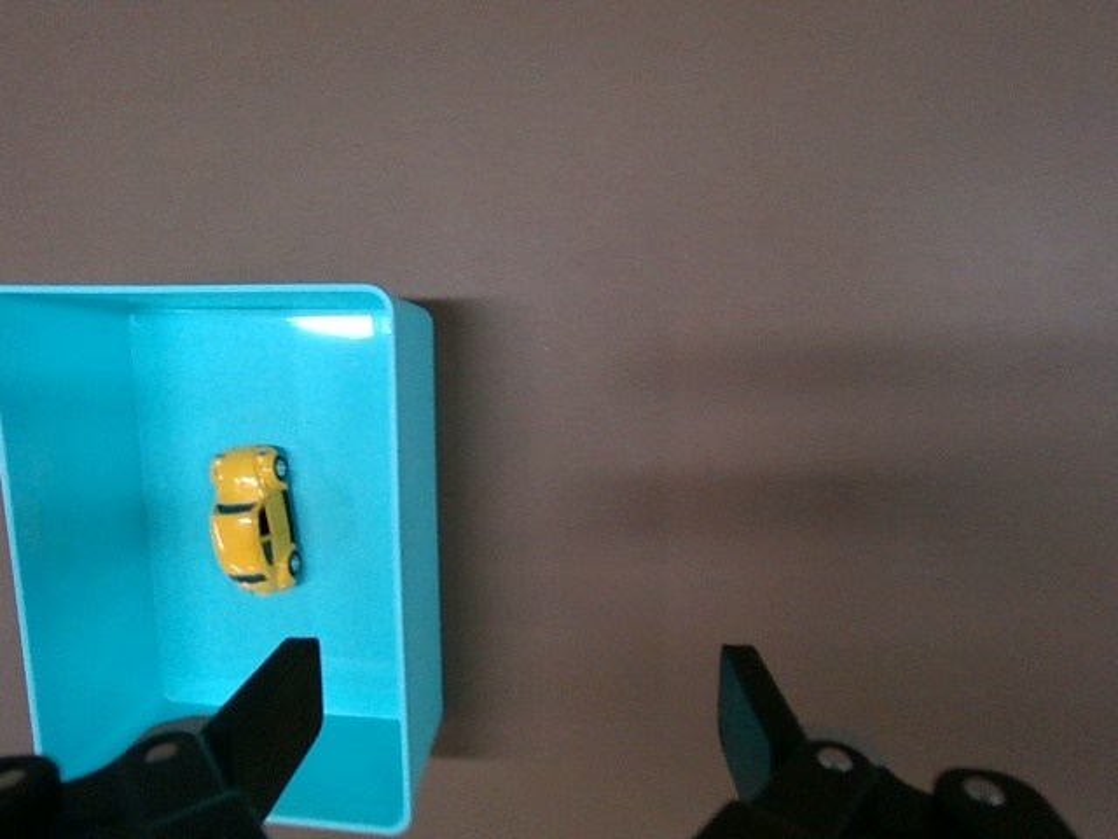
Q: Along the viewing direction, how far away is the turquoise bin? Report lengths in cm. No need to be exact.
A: 48 centimetres.
